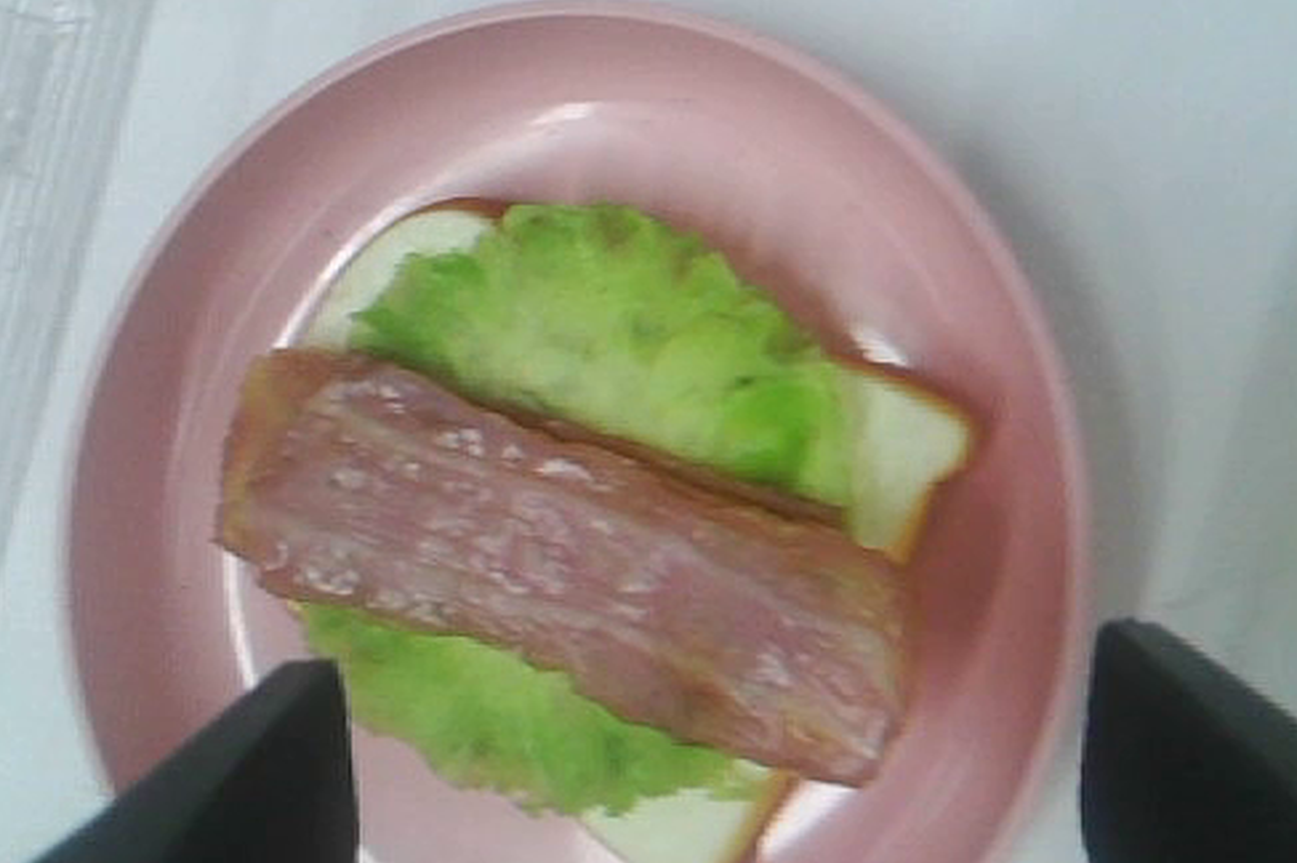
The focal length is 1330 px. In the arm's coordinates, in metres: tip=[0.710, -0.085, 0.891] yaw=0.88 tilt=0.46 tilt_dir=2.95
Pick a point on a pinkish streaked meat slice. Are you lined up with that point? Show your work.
Pinkish streaked meat slice: at (731, 624)
Spot straight below the gripper: (827, 600)
Offset right in the image: about -0.017 m
Offset up in the image: about -0.005 m
Image right, in the arm's axes = (cos(yaw), sin(yaw)) = (cos(0.88), sin(0.88)) = (0.637, 0.771)
Image up, in the arm's axes = (-sin(yaw), cos(yaw)) = (-0.771, 0.637)
Move = offset right * image right + offset up * image up = -0.017 * (0.637, 0.771) + (-0.005) * (-0.771, 0.637) = (-0.007, -0.016) m
Target = tip + move = (0.710, -0.085) + (-0.007, -0.016) = (0.703, -0.101) m
Distance to move = sqrt((-0.007)^2 + (-0.016)^2) = 0.017 m
Lined up (within 0.02 m)? 0.017 < 0.02, so yes
